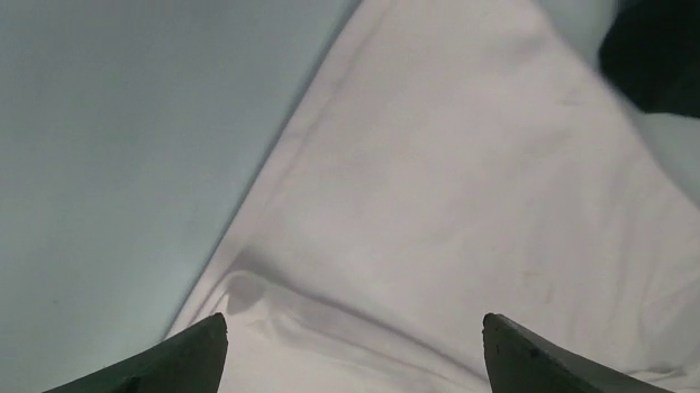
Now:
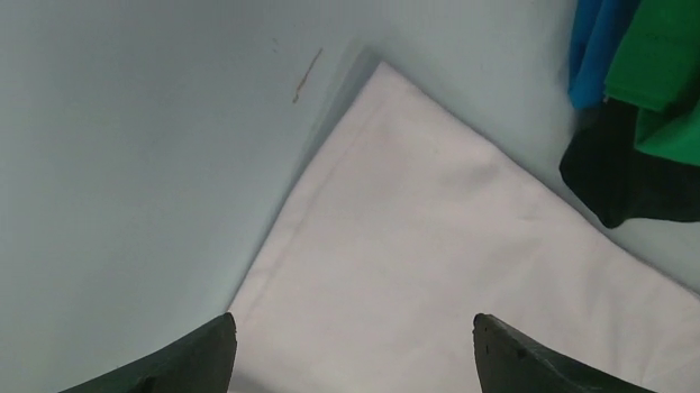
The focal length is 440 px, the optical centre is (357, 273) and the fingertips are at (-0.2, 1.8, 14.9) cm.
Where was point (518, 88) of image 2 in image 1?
out of view
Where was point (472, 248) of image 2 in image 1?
[508, 133]
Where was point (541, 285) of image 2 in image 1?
[567, 184]
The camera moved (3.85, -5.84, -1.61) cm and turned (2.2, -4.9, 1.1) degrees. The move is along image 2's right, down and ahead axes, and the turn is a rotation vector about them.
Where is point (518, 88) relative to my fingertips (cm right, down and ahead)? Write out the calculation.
In image 1: out of view, so can't triangulate
Depth by eye ≈ 22.5 cm
Right of the camera = (x − centre x) × depth ÷ focal length = (518 − 357) × 22.5 ÷ 440 = 8.2 cm
Down from the camera = (y − centre y) × depth ÷ focal length = (88 − 273) × 22.5 ÷ 440 = -9.5 cm
Offset = (right, down, depth) − fingertips = (8.2, -9.5, 22.5) − (-0.2, 1.8, 14.9) = (8.4, -11.3, 7.6) cm
Is that point where the fingertips would close? no
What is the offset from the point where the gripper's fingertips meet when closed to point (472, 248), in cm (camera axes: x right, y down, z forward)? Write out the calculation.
In image 1: (508, 133)
Lens distortion: small
Corrected for the turn = (508, 133) rotated by (-2.2, 4.9, -1.1) degrees = (547, 144)
Disparity in y = 144 − 248 = -104 px
Pixels from centre = 144 − 273 = -129 px
Depth = (focal length × move down − pixels from centre × move ahead) ÷ disparity = (440 × (-5.84) − (-129) × (-1.61)) ÷ (-104) = (-2569.6 − 207.69) ÷ (-104) = -2777.29 ÷ (-104) = 26.7 cm
Right of the camera = (x − centre x) × depth ÷ focal length = (472 − 357) × 26.7 ÷ 440 = 7.0 cm
Down from the camera = (y − centre y) × depth ÷ focal length = (248 − 273) × 26.7 ÷ 440 = -1.5 cm
Offset = (right, down, depth) − fingertips = (7.0, -1.5, 26.7) − (-0.2, 1.8, 14.9) = (7.2, -3.3, 11.8) cm
Is that point where the fingertips would close? no
